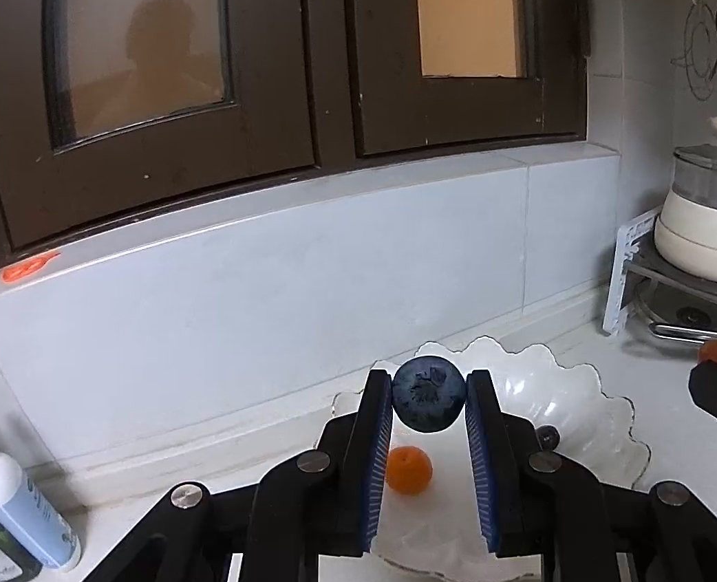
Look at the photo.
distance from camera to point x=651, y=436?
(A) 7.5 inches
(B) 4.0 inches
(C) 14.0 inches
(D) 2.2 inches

C

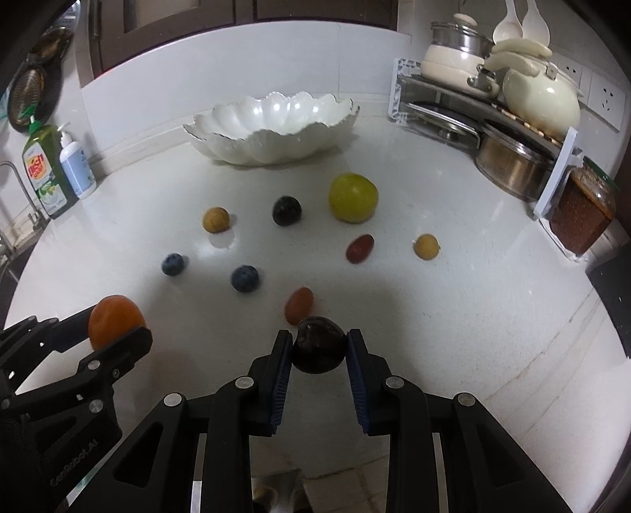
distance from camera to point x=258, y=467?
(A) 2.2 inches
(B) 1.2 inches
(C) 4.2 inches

C

